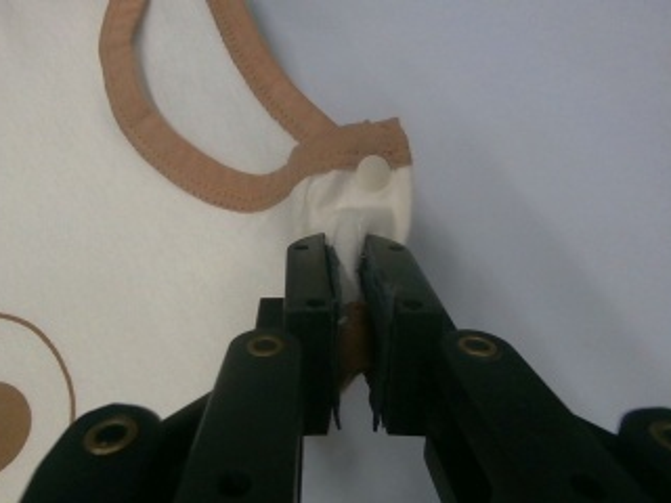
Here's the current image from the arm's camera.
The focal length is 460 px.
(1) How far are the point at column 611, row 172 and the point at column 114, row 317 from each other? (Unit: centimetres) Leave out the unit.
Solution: 17.6
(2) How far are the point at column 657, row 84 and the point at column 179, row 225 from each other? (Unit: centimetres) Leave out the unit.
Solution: 19.1
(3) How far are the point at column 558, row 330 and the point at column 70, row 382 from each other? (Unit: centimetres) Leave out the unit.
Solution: 14.7
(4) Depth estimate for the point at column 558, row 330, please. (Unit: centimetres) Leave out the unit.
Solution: 14.5
